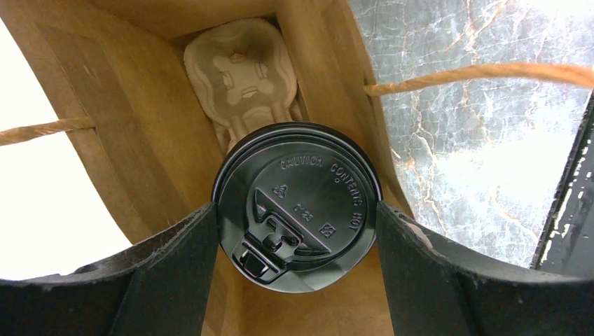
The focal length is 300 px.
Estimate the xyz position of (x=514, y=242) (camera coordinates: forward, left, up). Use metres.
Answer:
(0.316, -0.224, -0.077)

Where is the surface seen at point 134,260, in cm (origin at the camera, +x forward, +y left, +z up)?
(7.8, 4.4, -2.4)

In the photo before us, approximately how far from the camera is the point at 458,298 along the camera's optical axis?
0.068 metres

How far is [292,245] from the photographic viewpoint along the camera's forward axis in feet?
0.490

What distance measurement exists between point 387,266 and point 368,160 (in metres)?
0.049

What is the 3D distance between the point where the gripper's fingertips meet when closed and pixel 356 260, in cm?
4.0

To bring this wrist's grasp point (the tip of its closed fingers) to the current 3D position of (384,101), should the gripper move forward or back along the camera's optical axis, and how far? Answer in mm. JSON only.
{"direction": "forward", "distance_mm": 188}

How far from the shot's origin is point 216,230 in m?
0.133

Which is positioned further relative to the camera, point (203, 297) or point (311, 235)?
point (311, 235)

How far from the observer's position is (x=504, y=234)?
1.044 feet

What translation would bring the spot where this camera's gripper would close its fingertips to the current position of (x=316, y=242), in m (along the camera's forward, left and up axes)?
(0.000, -0.009, -0.018)

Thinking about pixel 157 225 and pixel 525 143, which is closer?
pixel 157 225

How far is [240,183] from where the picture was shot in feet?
0.460

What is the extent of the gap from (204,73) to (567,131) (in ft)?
1.064

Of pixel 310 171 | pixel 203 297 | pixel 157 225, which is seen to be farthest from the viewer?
pixel 157 225

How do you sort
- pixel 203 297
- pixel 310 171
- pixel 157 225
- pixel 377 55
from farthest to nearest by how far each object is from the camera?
pixel 377 55 → pixel 157 225 → pixel 310 171 → pixel 203 297

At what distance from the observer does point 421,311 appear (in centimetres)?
8.9

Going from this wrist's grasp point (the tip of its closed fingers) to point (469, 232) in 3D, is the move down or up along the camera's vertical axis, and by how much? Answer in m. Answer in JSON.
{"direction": "down", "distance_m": 0.052}

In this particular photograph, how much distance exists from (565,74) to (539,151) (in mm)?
69

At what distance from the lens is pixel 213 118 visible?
0.887 ft

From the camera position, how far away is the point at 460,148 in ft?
1.029

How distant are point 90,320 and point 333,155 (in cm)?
10.6

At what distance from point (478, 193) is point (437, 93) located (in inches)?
4.51

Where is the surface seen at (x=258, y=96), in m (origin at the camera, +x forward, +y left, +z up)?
(0.266, 0.038, 0.063)

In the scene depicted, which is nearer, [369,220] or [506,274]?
[506,274]

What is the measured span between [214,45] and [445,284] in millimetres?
249

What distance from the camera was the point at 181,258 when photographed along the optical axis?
94 millimetres
